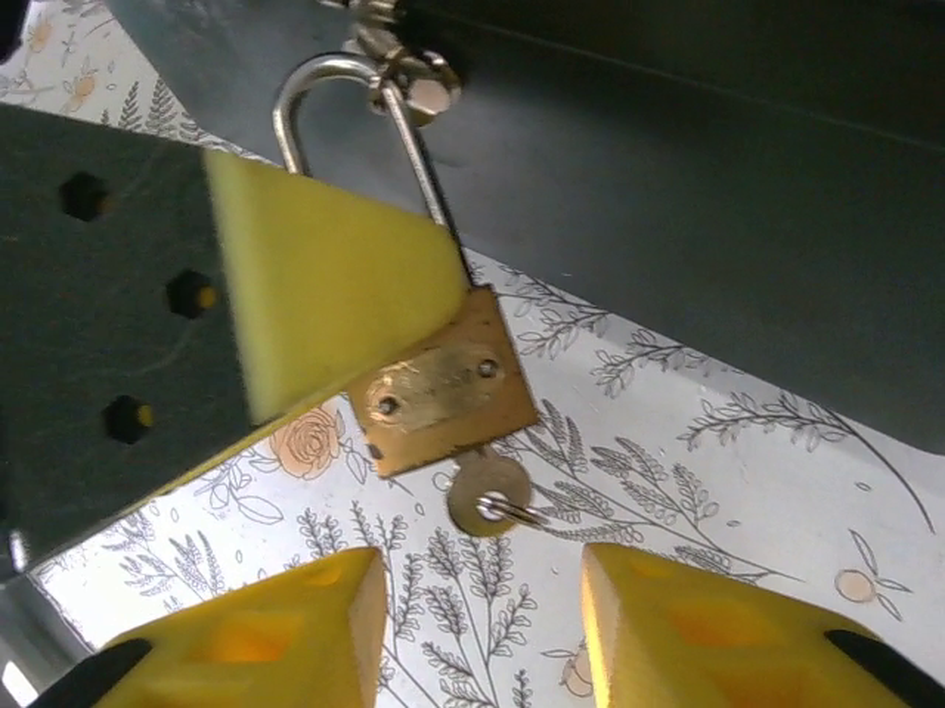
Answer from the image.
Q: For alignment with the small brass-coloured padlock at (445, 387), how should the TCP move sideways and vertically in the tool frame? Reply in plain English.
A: 0.2 inches left and 1.1 inches up to line up with the small brass-coloured padlock at (445, 387).
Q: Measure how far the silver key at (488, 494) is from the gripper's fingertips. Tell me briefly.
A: Around 0.5 inches to the silver key at (488, 494).
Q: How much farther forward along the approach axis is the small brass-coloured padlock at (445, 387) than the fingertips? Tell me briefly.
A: It's 0.5 inches.
